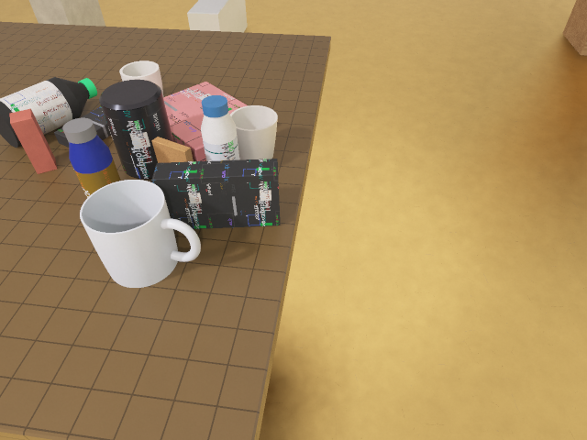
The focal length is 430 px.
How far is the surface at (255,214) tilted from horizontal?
90°
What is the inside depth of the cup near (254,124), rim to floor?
0.059 m
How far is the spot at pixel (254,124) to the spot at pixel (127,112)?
0.175 m
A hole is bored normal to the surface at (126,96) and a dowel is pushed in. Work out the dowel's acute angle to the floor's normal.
0°
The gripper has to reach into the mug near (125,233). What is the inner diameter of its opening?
0.075 m
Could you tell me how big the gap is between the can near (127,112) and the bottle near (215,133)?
0.054 m
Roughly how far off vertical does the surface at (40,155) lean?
0°
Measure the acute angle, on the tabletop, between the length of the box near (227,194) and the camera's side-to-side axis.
3°
